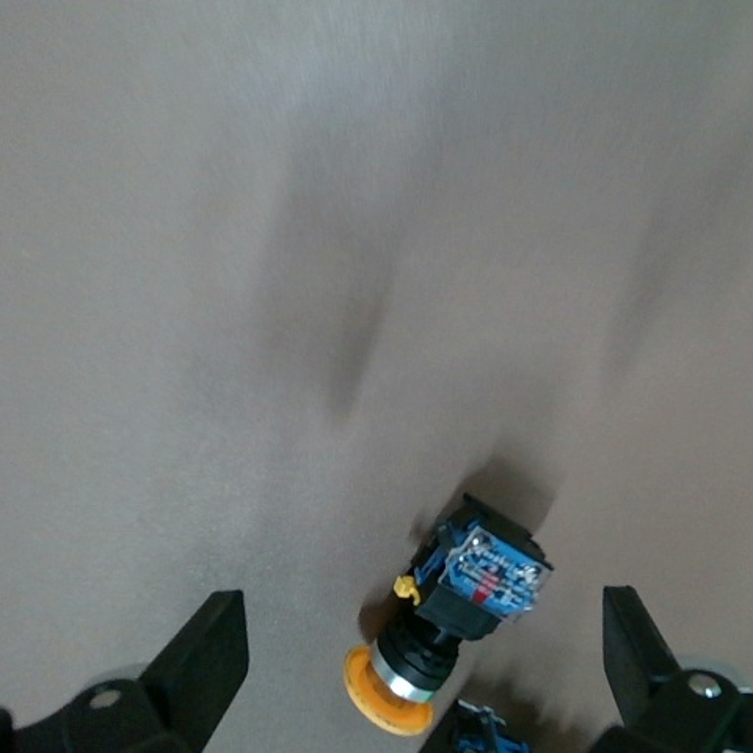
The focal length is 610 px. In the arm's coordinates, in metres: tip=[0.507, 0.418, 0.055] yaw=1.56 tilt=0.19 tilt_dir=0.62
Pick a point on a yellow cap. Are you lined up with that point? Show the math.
Yellow cap: at (403, 717)
Where the gripper would land: (414, 498)
Gap right in the picture ≈ -0.007 m
Gap up in the picture ≈ -0.064 m
Picture right, in the arm's axes = (cos(yaw), sin(yaw)) = (cos(1.56), sin(1.56)) = (0.011, 1.000)
Picture up, in the arm's axes = (-sin(yaw), cos(yaw)) = (-1.000, 0.011)
Move = gap right * picture right + gap up * picture up = -0.007 * (0.011, 1.000) + (-0.064) * (-1.000, 0.011) = (0.064, -0.008) m
Goal = tip + move = (0.507, 0.418) + (0.064, -0.008) = (0.571, 0.410) m
Length of the move = sqrt(0.064^2 + (-0.008)^2) = 0.064 m
Lined up (within 0.02 m)? 0.064 >= 0.02, so no
